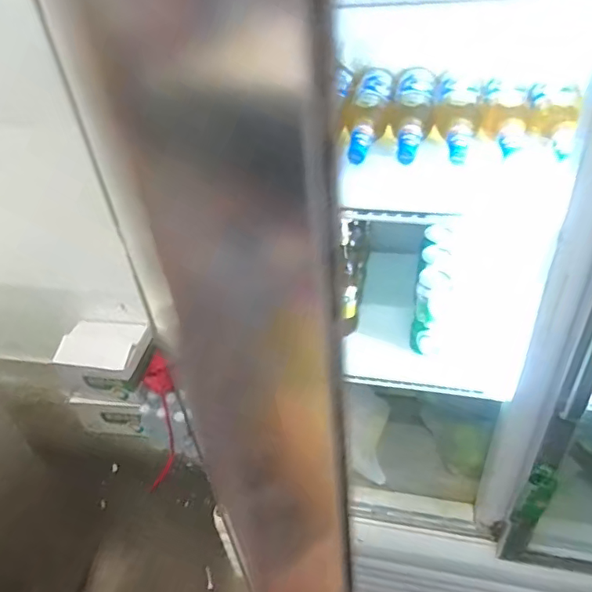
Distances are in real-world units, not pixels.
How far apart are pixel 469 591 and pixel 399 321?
0.65 meters

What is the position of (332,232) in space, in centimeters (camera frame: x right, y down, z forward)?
(0.8, -1.4, 12.0)

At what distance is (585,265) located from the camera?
25.01 inches

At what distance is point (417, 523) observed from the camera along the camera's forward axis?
3.667 feet

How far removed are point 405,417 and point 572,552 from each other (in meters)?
0.47

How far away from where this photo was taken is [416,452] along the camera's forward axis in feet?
4.40

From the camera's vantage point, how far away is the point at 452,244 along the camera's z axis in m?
0.95

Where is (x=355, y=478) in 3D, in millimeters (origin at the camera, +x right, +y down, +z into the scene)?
(132, 400, 1166)

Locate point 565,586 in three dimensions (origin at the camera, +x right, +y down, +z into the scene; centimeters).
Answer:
(59.3, 63.8, 116.5)

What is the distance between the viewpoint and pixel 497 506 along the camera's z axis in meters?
1.03

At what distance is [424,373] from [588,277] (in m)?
0.38

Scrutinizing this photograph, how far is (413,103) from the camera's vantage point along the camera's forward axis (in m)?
0.84

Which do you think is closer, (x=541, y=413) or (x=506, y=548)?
(x=541, y=413)

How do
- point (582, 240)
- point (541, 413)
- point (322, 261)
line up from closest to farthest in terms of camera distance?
point (322, 261)
point (582, 240)
point (541, 413)

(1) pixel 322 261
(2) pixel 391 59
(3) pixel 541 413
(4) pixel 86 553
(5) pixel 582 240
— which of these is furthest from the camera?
(4) pixel 86 553

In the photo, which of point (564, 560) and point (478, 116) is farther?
point (564, 560)

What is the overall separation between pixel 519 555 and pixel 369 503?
31.0 cm

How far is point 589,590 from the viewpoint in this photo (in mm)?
1160

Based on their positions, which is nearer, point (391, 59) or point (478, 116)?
point (478, 116)

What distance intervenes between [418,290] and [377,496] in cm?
53.0

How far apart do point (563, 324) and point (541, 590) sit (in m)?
0.81

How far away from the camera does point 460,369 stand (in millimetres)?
934

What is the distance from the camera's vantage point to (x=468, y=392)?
0.92 metres
